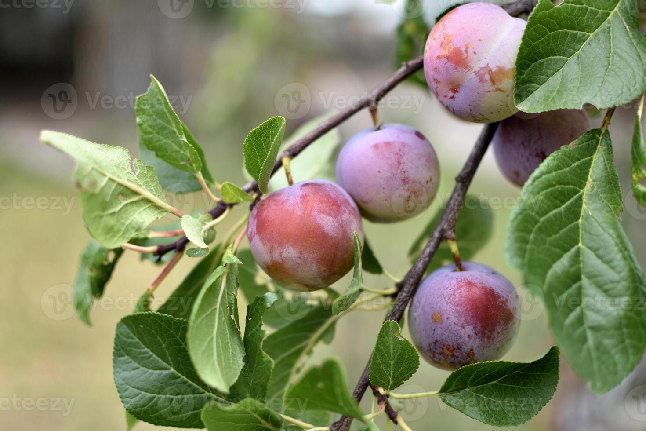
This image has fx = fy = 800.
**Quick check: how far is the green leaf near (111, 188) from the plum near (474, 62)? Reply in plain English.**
They're about 15 cm apart.

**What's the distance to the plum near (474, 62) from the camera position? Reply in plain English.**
Estimated at 32 cm.

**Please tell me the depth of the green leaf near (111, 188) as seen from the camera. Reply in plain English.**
30 cm, roughly.

